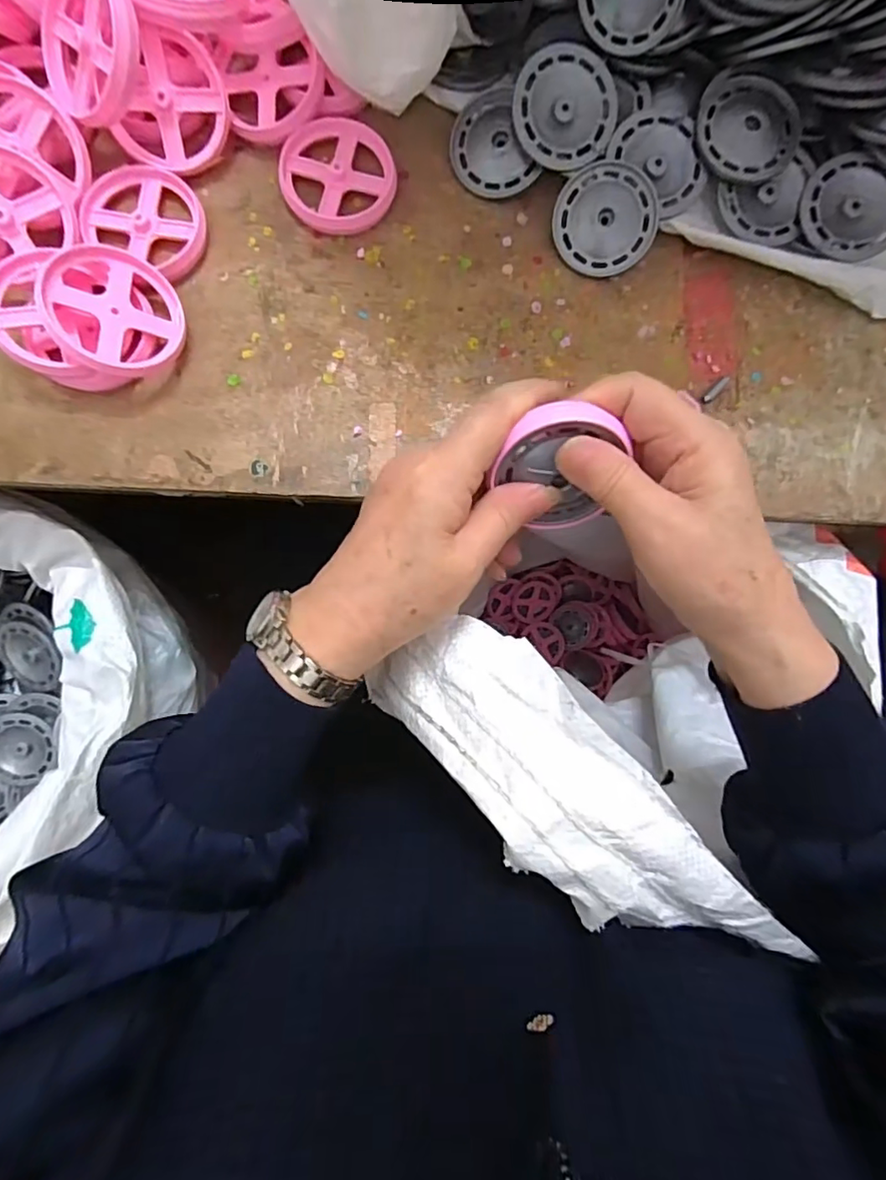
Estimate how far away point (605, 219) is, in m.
0.32
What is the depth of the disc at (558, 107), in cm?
31.1
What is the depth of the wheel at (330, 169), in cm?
32.1
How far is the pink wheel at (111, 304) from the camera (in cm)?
29.0
